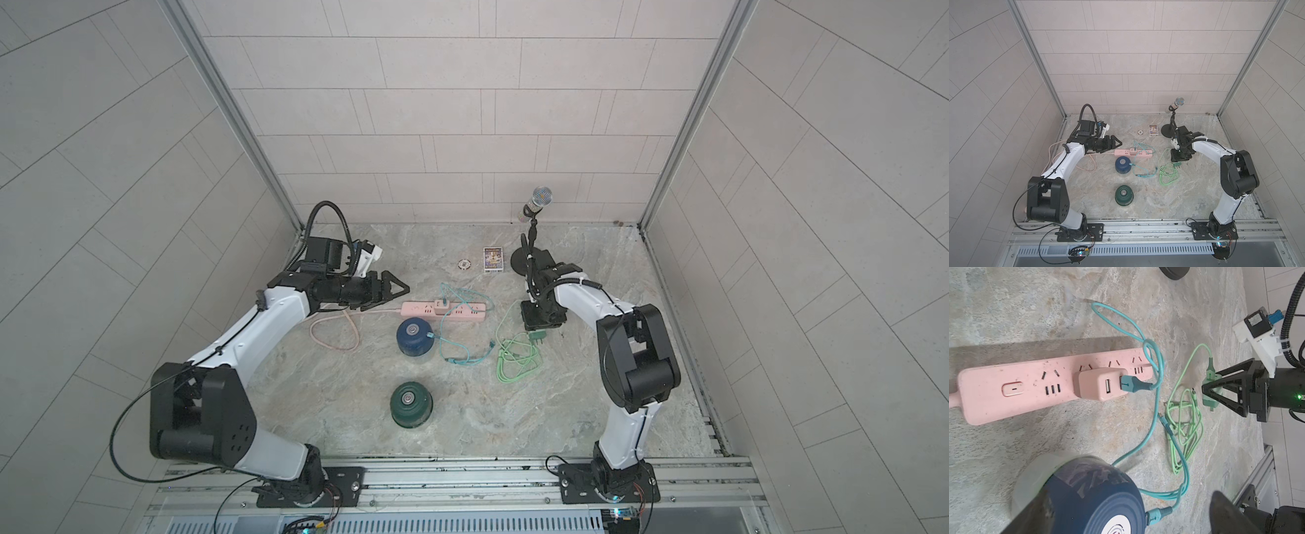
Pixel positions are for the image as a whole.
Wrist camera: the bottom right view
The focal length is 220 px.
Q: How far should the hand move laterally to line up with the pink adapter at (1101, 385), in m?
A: Left 0.027 m.
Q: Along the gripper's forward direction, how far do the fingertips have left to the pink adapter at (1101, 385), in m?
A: Approximately 0.116 m.
